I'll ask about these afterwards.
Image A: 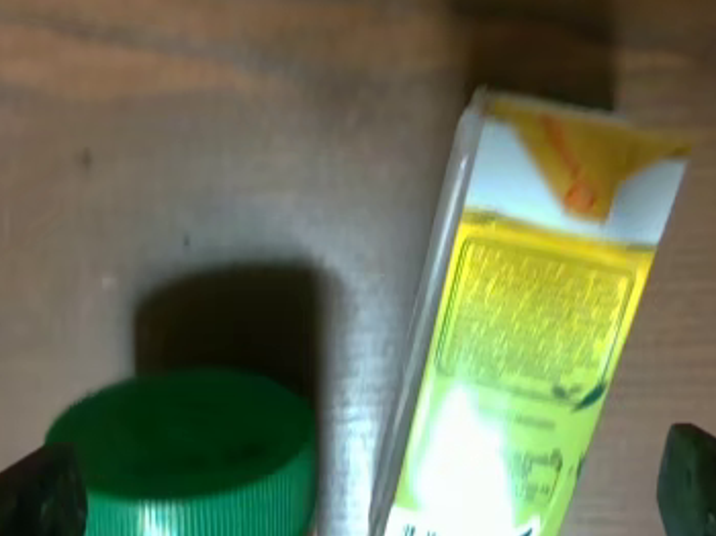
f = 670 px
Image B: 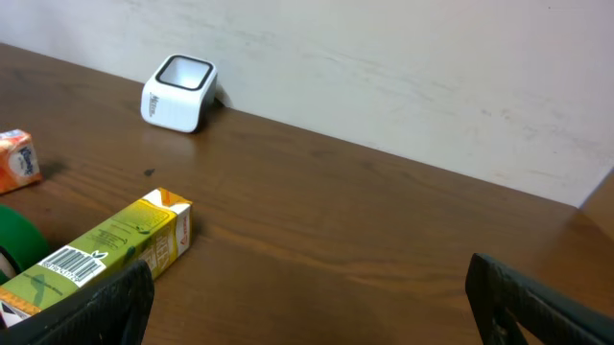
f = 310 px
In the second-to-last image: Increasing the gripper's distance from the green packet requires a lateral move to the left.
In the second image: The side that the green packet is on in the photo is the left.
